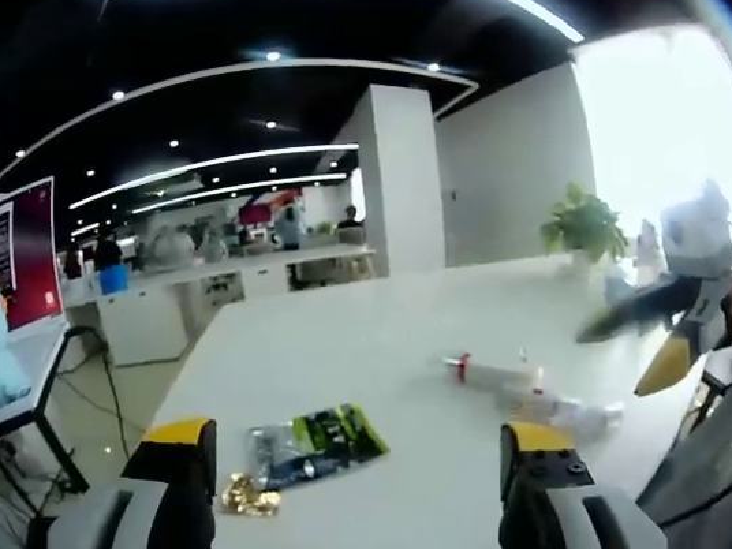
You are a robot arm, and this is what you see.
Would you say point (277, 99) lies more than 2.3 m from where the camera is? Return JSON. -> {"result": true}
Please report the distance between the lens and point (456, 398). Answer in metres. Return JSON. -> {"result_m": 0.371}
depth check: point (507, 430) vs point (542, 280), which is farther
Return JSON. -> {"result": "point (542, 280)"}
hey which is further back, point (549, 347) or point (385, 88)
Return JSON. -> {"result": "point (385, 88)"}
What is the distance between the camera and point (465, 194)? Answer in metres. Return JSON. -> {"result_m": 3.385}
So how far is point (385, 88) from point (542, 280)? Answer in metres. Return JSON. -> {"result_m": 2.620}
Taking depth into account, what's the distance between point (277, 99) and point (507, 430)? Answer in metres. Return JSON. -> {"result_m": 3.708}
